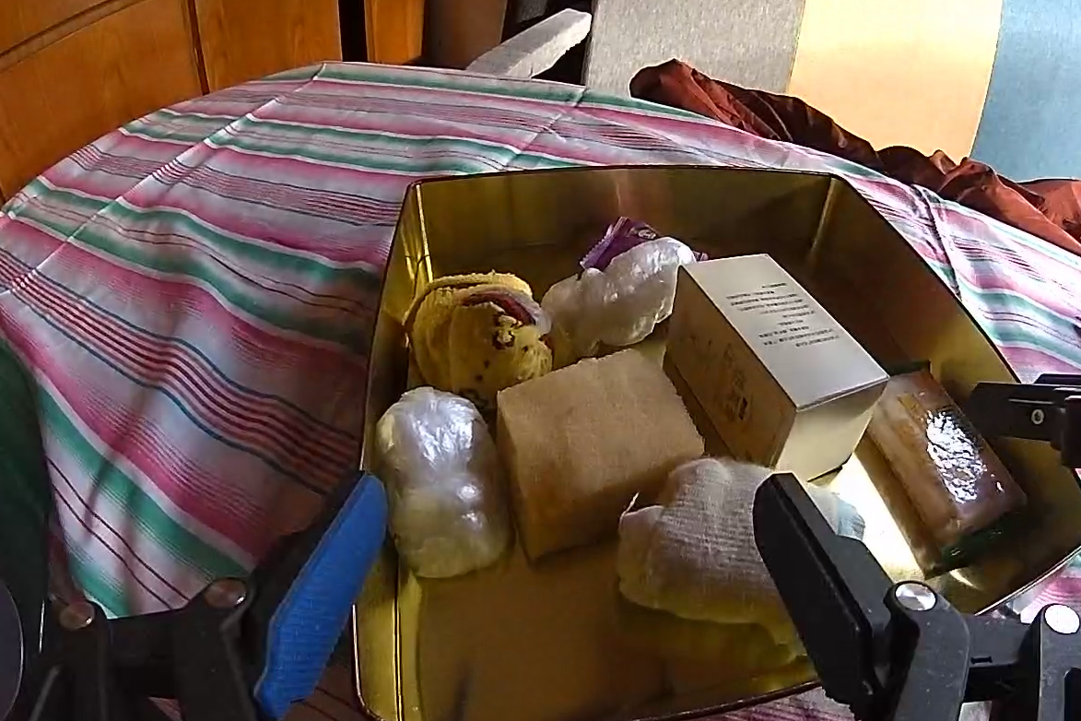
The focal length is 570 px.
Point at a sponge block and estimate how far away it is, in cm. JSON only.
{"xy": [597, 455], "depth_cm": 18.5}
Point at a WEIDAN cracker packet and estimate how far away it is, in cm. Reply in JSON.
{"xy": [938, 463], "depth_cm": 19.8}
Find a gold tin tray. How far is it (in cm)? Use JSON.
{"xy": [628, 183], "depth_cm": 32.5}
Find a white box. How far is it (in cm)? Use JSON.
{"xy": [763, 362], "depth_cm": 19.7}
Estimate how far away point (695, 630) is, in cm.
17.5
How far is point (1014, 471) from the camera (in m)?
0.193
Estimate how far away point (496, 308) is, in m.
0.216
